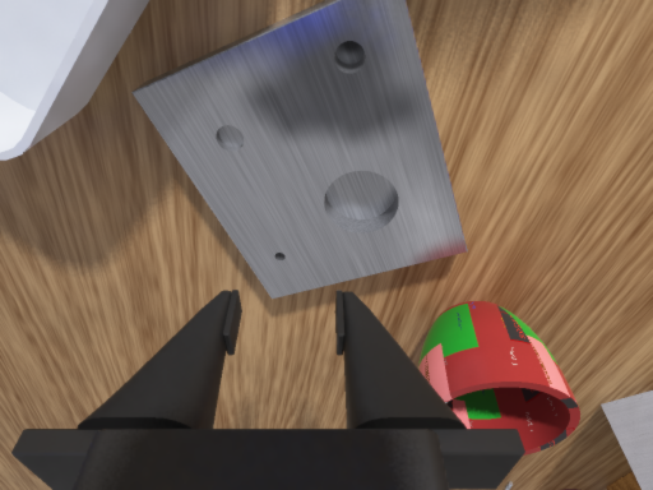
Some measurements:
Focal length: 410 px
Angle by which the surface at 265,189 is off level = 0°
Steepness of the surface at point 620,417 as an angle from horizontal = 90°
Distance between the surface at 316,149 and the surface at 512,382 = 0.14 m
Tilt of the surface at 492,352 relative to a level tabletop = 87°
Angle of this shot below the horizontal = 51°
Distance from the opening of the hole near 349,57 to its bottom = 0.01 m
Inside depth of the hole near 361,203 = 0.01 m
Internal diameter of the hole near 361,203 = 0.03 m
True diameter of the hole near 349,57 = 0.01 m
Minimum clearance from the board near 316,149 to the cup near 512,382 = 0.04 m
